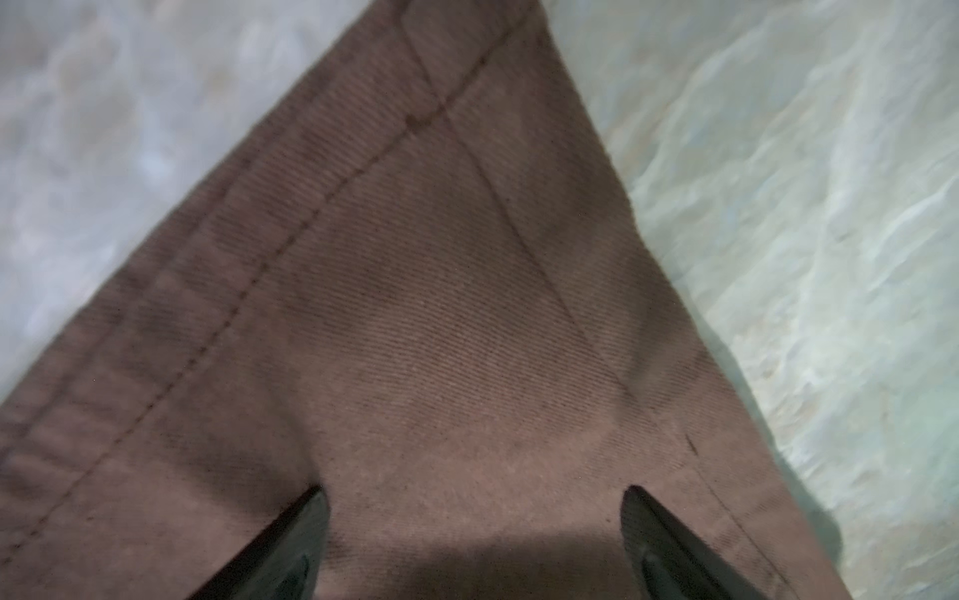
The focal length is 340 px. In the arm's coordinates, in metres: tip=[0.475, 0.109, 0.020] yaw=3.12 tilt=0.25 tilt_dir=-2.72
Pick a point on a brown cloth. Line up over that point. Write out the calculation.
Brown cloth: at (397, 319)
Where the gripper would land: (461, 469)
Error right in the image ≈ -0.016 m
Error up in the image ≈ 0.050 m
Image right, in the arm's axes = (cos(yaw), sin(yaw)) = (cos(3.12), sin(3.12)) = (-1.000, 0.022)
Image up, in the arm's axes = (-sin(yaw), cos(yaw)) = (-0.022, -1.000)
Move = error right × image right + error up × image up = -0.016 × (-1.000, 0.022) + 0.050 × (-0.022, -1.000) = (0.015, -0.050) m
Target = tip + move = (0.475, 0.109) + (0.015, -0.050) = (0.490, 0.059) m
Length of the move = √(0.015² + (-0.050)²) = 0.052 m
Lined up before moving (within 0.02 m)? 0.052 ≥ 0.02, so no
